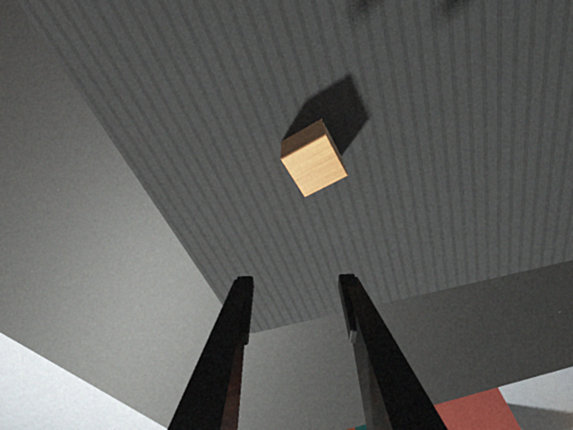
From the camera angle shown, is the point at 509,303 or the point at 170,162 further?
the point at 509,303

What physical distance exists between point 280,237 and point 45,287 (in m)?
0.238

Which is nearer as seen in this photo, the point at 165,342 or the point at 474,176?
the point at 474,176

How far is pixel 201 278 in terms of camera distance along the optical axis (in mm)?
303

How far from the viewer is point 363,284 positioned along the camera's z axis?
307 millimetres

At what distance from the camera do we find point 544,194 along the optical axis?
25.3 centimetres

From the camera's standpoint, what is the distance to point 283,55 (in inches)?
7.85

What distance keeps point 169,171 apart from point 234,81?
3.32 inches

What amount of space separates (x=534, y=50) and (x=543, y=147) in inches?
2.78

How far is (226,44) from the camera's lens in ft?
0.644

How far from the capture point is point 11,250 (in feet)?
0.937

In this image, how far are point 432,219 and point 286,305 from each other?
0.161 m

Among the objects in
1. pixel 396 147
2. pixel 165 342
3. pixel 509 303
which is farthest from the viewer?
pixel 165 342

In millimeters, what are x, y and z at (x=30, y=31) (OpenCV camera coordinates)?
(-155, -111, 193)

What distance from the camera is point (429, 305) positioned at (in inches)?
12.72

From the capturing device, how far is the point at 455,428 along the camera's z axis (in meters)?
1.413

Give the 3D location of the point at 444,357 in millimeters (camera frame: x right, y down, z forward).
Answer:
(184, 166, 370)
